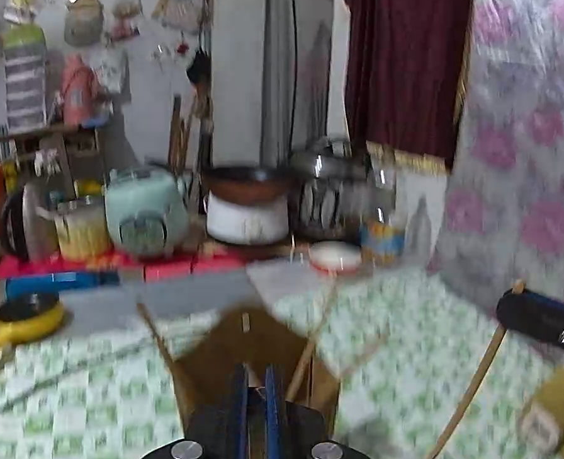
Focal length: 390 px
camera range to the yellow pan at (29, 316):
59.9 cm
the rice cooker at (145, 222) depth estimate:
88.0 cm
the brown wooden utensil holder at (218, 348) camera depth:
33.7 cm
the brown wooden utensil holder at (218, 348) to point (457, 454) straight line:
31.6 cm
